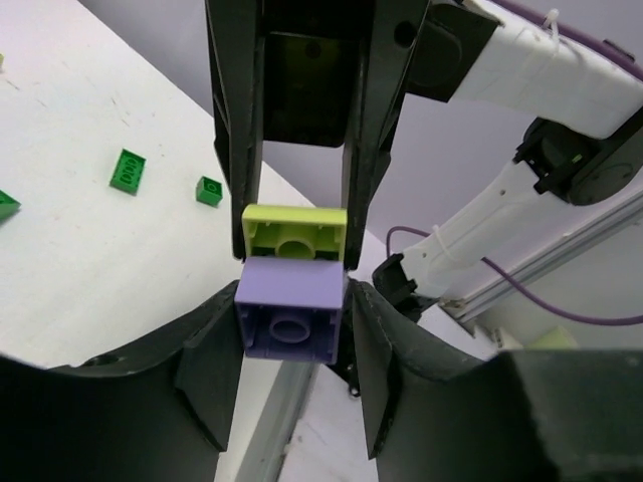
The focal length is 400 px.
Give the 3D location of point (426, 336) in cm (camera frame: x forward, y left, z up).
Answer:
(9.2, -2.6, -2.1)

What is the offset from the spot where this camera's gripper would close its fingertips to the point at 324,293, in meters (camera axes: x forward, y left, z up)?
(-0.032, -0.008, 0.002)

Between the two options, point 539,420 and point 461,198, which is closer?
point 539,420

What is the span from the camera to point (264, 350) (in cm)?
13.3

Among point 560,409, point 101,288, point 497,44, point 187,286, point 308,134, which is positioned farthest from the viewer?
point 187,286

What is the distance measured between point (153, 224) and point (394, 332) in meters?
0.46

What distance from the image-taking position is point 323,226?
0.13m

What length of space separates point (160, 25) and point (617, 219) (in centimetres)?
90.6

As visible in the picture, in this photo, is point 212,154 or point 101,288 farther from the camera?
point 212,154

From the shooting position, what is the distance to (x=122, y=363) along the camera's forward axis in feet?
0.23

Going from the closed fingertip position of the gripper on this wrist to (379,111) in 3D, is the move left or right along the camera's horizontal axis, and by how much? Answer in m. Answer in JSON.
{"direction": "right", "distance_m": 0.027}

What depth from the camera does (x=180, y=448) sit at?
0.255 feet

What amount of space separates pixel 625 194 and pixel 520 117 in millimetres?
235

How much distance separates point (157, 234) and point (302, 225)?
40.2 cm

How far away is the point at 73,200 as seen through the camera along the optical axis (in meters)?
0.43

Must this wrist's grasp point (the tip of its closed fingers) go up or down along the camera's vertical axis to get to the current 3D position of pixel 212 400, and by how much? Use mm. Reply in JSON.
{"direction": "down", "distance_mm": 23}

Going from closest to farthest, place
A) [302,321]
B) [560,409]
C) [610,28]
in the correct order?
1. [560,409]
2. [302,321]
3. [610,28]

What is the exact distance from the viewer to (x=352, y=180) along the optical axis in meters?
0.13

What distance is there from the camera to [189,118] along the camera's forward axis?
2.229 ft

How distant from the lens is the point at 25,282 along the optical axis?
35.2 cm

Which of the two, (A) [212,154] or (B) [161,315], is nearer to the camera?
(B) [161,315]

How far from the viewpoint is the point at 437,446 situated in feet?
0.19

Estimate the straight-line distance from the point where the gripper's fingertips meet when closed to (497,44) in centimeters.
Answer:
22.0

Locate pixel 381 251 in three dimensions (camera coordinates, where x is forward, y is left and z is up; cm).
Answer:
(83.4, -14.2, -1.4)

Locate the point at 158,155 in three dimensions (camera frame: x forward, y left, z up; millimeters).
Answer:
(571, 226, 131)

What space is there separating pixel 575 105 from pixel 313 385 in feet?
1.31

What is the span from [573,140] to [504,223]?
0.347 ft
